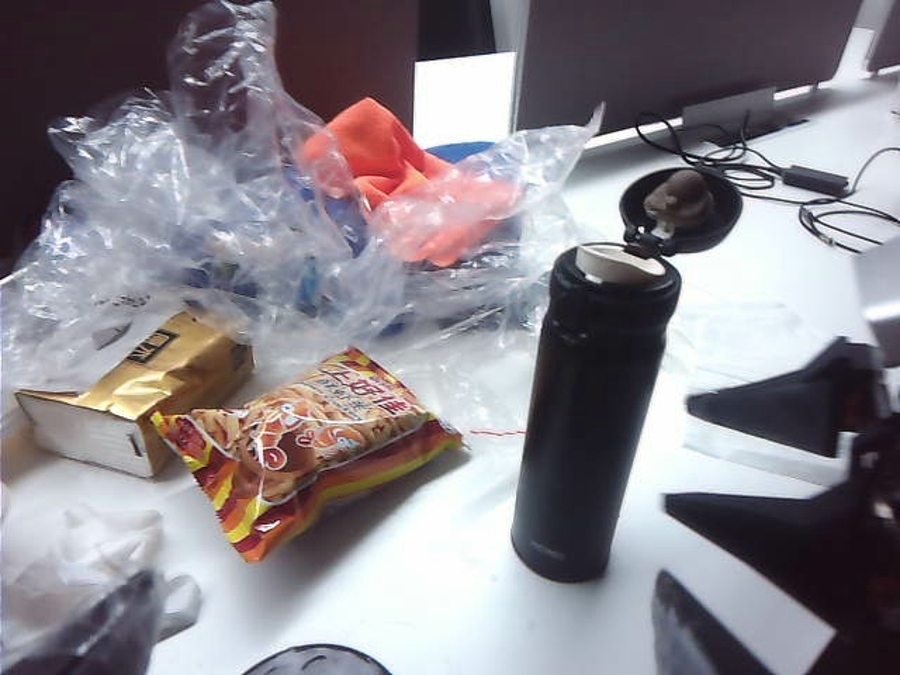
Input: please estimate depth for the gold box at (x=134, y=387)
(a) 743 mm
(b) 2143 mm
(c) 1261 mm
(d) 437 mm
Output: d
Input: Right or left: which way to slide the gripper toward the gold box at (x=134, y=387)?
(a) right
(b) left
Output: b
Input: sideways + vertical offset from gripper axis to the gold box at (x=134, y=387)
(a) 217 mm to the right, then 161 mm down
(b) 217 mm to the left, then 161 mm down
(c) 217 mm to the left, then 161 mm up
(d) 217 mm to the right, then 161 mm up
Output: b
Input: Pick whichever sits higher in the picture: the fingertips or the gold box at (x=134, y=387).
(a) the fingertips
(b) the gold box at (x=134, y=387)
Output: b
